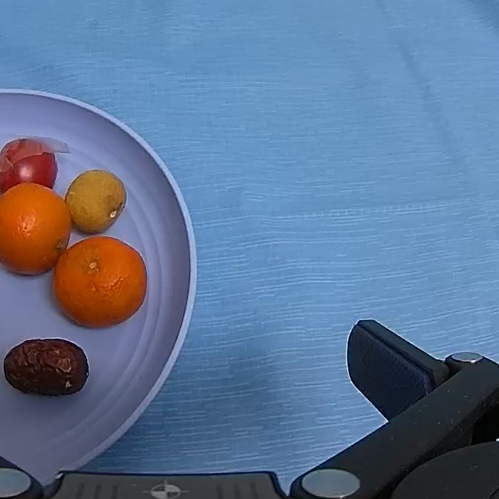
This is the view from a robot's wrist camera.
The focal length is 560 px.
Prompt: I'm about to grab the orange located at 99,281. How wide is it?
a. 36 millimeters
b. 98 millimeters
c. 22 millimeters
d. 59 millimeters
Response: a

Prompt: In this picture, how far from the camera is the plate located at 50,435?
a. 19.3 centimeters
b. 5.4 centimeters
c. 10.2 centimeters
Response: a

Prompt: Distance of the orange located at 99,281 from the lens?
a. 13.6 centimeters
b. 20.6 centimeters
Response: b

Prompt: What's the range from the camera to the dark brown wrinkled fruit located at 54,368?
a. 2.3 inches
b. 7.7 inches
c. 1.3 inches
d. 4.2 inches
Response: b

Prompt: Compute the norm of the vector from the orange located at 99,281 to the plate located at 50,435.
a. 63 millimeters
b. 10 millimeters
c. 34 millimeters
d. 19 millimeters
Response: a

